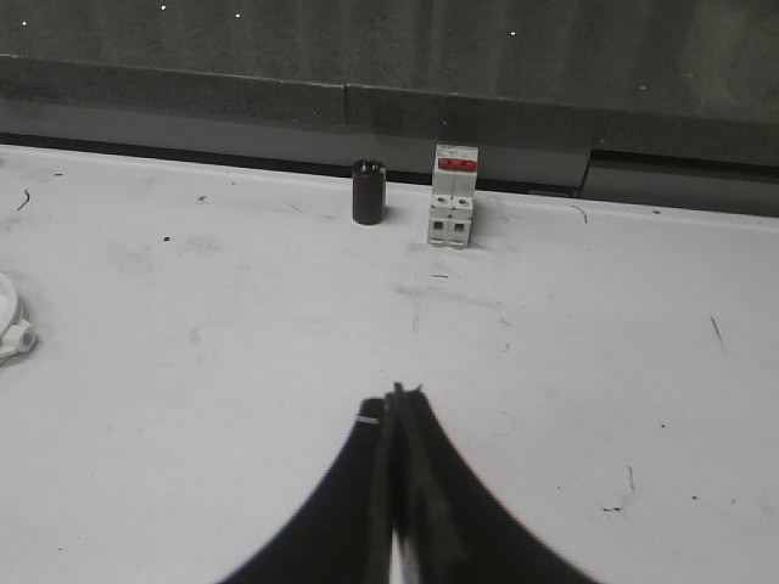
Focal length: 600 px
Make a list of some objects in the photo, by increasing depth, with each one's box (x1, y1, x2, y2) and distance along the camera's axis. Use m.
- white circuit breaker: [427, 145, 478, 248]; 0.493 m
- black cylinder: [352, 159, 386, 225]; 0.508 m

